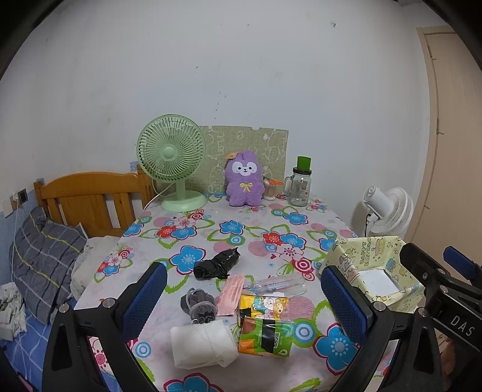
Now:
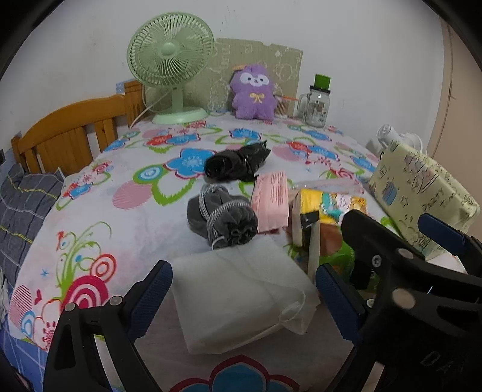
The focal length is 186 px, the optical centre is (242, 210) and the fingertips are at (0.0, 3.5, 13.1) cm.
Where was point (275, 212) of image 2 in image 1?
[229, 305]
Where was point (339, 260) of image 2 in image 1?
[252, 337]
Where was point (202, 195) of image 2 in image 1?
[187, 295]
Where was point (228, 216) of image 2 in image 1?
[198, 310]
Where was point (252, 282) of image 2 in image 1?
[205, 341]
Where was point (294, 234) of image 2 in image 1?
[237, 318]
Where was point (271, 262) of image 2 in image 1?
[217, 333]
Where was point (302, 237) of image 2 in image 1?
[240, 321]
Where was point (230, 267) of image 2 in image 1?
[198, 333]
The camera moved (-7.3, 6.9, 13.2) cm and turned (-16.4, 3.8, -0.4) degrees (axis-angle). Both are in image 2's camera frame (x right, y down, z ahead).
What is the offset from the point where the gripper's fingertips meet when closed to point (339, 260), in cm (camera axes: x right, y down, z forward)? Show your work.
Same point in image 1: (252, 337)
Lens distortion: too large to triangulate
Depth ≈ 11.5 cm
Right of the camera ≈ 6.8 cm
Down from the camera ≈ 3.5 cm
Offset = (right, down, depth) - fingertips = (6.8, 3.5, 11.5) - (0.0, 3.5, 13.1) = (6.8, 0.0, -1.6) cm
Would the fingertips close on that exact spot? no
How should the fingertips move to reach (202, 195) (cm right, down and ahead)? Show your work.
Same point in image 1: (187, 295)
Lens distortion: too large to triangulate
Depth ≈ 15.1 cm
Right of the camera = (x - centre x) × depth / focal length = (202 - 242) × 15.1 / 186 = -3.2 cm
Down from the camera = (y - centre y) × depth / focal length = (195 - 210) × 15.1 / 186 = -1.2 cm
Offset = (right, down, depth) - fingertips = (-3.2, -1.2, 15.1) - (0.0, 3.5, 13.1) = (-3.2, -4.7, 2.0) cm
Would the fingertips close on that exact spot? no
